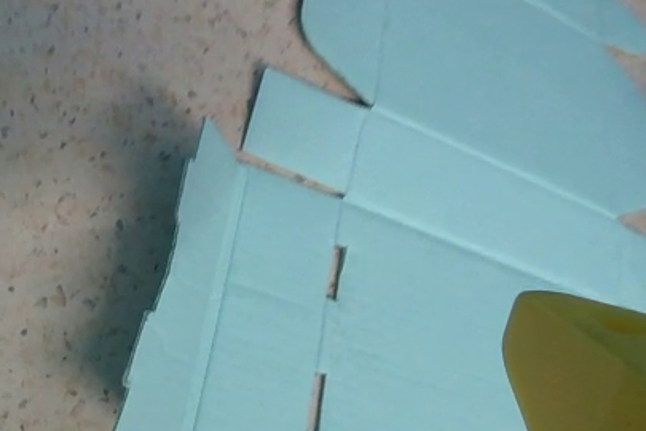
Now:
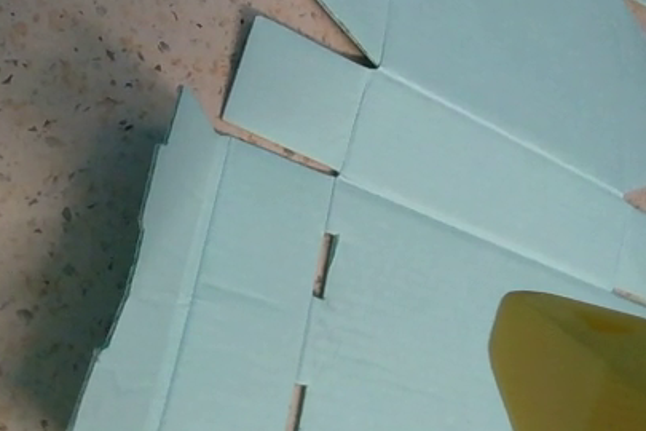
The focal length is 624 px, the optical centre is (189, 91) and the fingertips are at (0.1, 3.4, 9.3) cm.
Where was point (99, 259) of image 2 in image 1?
[146, 261]
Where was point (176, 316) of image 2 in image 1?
[210, 309]
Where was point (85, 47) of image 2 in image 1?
[130, 95]
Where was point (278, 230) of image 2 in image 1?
[293, 241]
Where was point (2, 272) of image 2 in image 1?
[70, 269]
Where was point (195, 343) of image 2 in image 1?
[227, 332]
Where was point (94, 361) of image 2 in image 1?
[144, 321]
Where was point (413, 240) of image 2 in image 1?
[416, 253]
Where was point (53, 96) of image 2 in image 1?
[106, 133]
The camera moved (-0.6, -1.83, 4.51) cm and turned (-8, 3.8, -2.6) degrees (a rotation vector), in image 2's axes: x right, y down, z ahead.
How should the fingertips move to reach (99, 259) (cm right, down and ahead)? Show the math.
Same point in image 1: (146, 261)
Lens distortion: small
Without the rotation = (146, 261) rotated by (8, -3.8, 2.6) degrees = (100, 168)
Parallax in y = 168 - 259 = -91 px
Pixels from centre = 168 - 91 = 77 px
Depth = (focal length × move down - pixels from centre × move ahead) / parallax = (624 × (-1.83) - 77 × 4.51) / (-91) = (-1141.92 - 347.27) / (-91) = -1489.19 / (-91) = 16.4 cm
Right of the camera = (x - centre x) × depth / focal length = (99 - 189) × 16.4 / 624 = -2.4 cm
Down from the camera = (y - centre y) × depth / focal length = (259 - 91) × 16.4 / 624 = 4.4 cm
Offset = (right, down, depth) - fingertips = (-2.4, 4.4, 16.4) - (0.1, 3.4, 9.3) = (-2.5, 1.0, 7.1) cm
Between the fingers? no
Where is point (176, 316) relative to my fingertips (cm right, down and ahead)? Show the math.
Same point in image 1: (210, 309)
Lens distortion: small
Without the rotation = (210, 309) rotated by (8, -3.8, 2.6) degrees = (161, 215)
Parallax in y = 215 - 316 = -101 px
Pixels from centre = 215 - 91 = 124 px
Depth = (focal length × move down - pixels from centre × move ahead) / parallax = (624 × (-1.83) - 124 × 4.51) / (-101) = (-1141.92 - 559.24) / (-101) = -1701.16 / (-101) = 16.8 cm
Right of the camera = (x - centre x) × depth / focal length = (176 - 189) × 16.8 / 624 = -0.4 cm
Down from the camera = (y - centre y) × depth / focal length = (316 - 91) × 16.8 / 624 = 6.1 cm
Offset = (right, down, depth) - fingertips = (-0.4, 6.1, 16.8) - (0.1, 3.4, 9.3) = (-0.5, 2.7, 7.5) cm
Between the fingers? no
